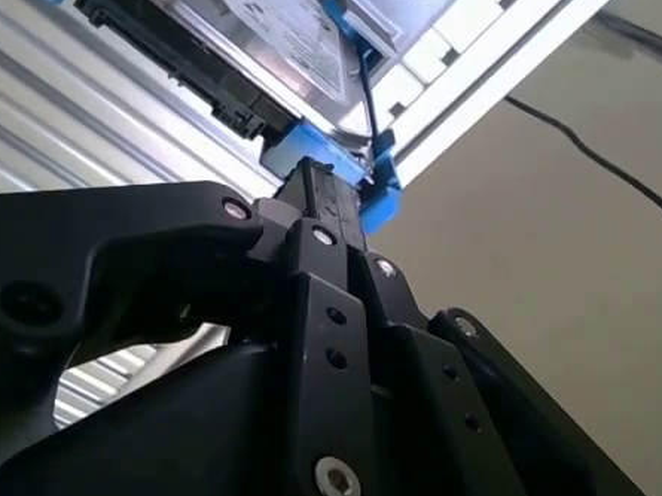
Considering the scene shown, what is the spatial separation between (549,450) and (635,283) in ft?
5.755

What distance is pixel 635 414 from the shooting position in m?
2.015

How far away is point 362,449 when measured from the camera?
0.246 feet

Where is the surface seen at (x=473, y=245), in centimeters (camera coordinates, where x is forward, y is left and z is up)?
(153.3, -36.3, 0.9)

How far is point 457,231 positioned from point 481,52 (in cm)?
120.0

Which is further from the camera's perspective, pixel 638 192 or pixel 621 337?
pixel 621 337

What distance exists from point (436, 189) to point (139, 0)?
4.272 ft

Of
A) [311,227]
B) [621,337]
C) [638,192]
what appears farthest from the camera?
[621,337]

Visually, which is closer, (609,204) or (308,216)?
(308,216)

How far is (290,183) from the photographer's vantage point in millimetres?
153

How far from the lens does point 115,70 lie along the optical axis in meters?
0.321

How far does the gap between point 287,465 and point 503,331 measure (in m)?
1.754

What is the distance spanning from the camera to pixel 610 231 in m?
1.542

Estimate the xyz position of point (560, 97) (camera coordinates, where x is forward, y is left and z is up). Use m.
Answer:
(1.291, -0.497, 0.327)

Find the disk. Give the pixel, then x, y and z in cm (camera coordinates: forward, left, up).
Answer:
(268, 5), at (21.1, 2.3, 8.9)

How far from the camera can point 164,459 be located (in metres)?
0.067

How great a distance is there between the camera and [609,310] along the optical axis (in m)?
1.714

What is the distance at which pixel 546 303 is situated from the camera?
66.18 inches
